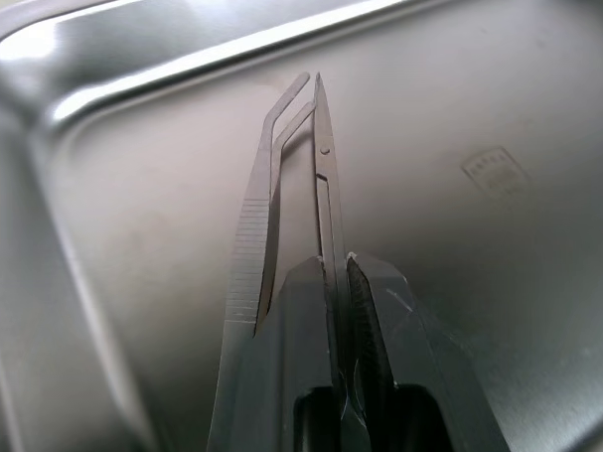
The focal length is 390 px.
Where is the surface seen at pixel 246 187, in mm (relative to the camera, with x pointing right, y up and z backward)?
(-16, 11, -117)

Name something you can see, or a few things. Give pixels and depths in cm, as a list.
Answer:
- metal tray (498, 109): 14.2 cm

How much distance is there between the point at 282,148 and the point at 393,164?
36mm

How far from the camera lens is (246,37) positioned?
14.5 centimetres

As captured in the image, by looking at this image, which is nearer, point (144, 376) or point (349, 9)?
point (144, 376)

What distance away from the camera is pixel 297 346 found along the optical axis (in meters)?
0.063

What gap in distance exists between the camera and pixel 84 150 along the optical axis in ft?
0.411

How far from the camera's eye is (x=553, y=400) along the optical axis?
9.5 centimetres

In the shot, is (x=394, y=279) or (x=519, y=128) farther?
(x=519, y=128)

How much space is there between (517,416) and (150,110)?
14.1 cm

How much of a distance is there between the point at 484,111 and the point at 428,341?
0.343 ft

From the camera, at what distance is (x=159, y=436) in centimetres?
8.3

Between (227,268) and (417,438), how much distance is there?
0.203ft

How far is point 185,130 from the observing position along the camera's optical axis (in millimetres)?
129

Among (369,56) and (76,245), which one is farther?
(369,56)

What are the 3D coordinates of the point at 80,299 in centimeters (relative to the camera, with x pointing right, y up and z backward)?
(-5.6, -1.9, -9.8)

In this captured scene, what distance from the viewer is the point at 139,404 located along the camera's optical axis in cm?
8.7

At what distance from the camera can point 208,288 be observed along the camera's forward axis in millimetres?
102
